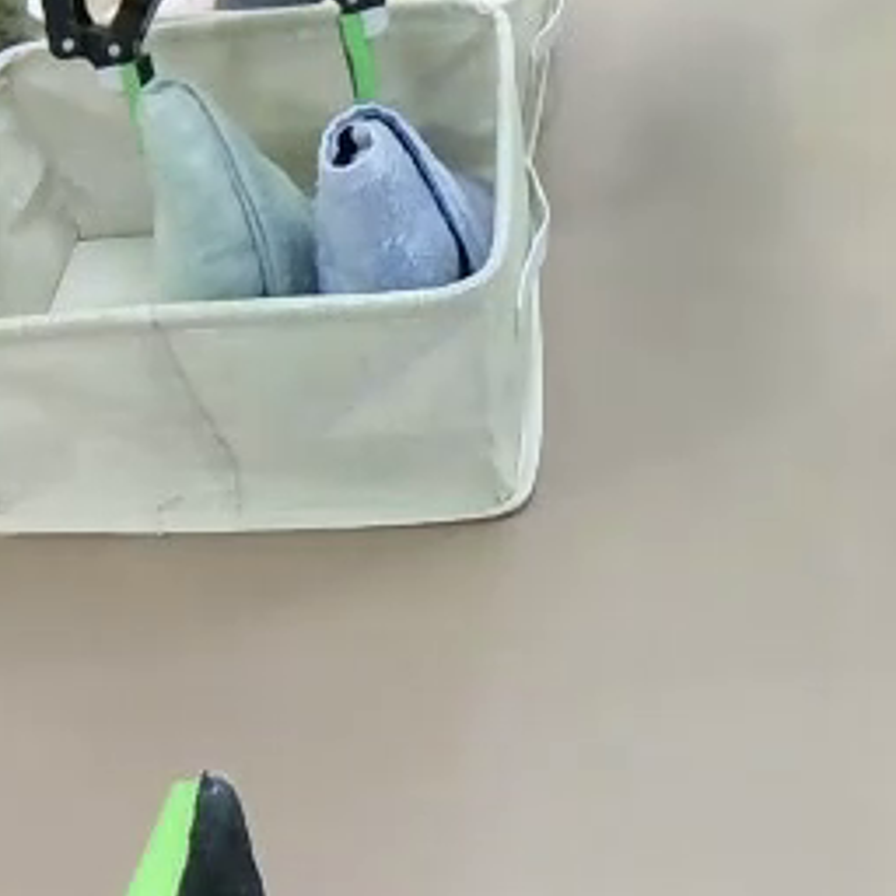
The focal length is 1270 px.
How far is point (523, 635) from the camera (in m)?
0.538
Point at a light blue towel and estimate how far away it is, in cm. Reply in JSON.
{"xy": [407, 222], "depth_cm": 49.0}
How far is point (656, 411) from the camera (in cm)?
61.0
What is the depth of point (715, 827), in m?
0.474
